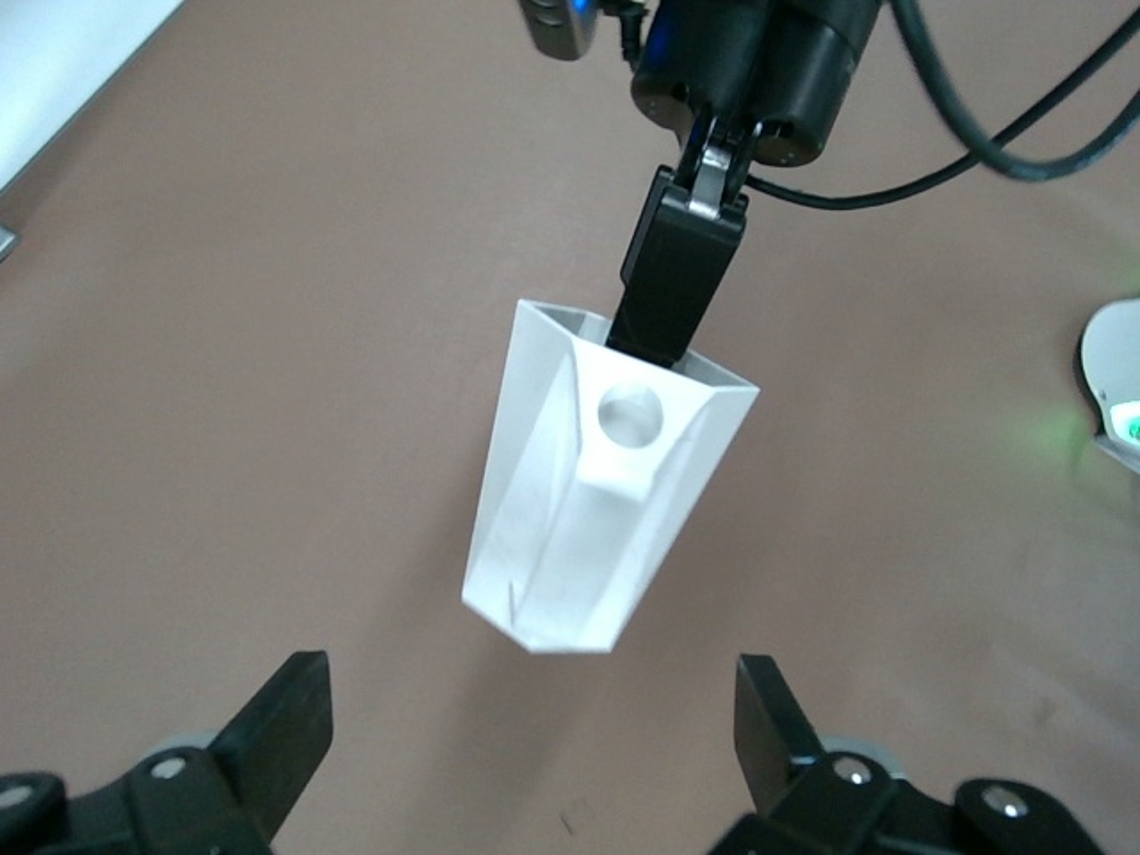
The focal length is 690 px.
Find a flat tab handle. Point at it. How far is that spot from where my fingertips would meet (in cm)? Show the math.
Where the fingertips would meet: at (532, 696), depth ≈ 16.4 cm
Flat tab handle: at (627, 435), depth ≈ 28.5 cm
Ahead = object depth - fingertip depth = 28.5 - 16.4 = 12.1 cm
Right of the fingertips ≈ 3.2 cm
Down from the fingertips ≈ -6.2 cm
Straight-line distance = √(ahead² + right² + down²) = √(12.1² + 3.2² + (-6.2)²) = 14.0 cm
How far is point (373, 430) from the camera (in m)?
0.593
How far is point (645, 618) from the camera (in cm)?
59.9
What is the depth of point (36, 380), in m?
0.556
